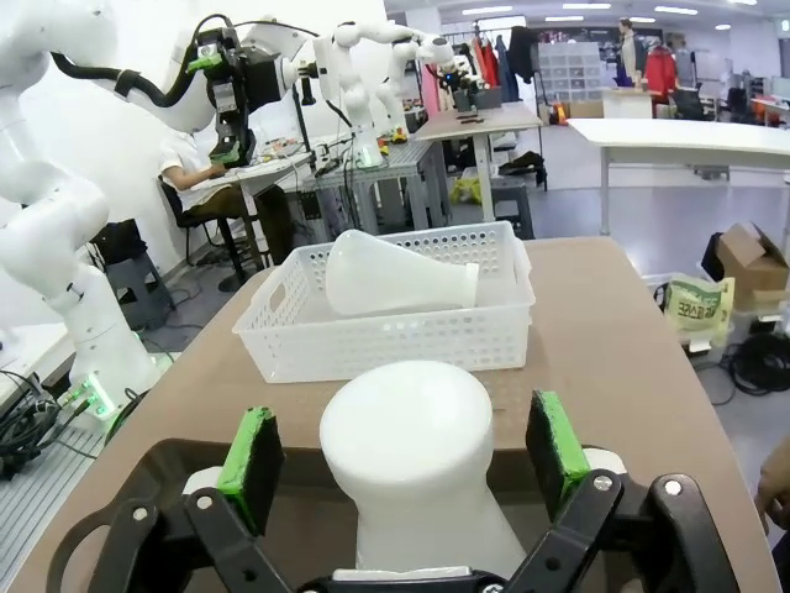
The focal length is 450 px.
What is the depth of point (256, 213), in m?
2.26
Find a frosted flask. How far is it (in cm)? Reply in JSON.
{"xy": [374, 277], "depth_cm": 50.0}
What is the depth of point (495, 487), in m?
0.28
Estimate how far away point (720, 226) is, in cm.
249.8
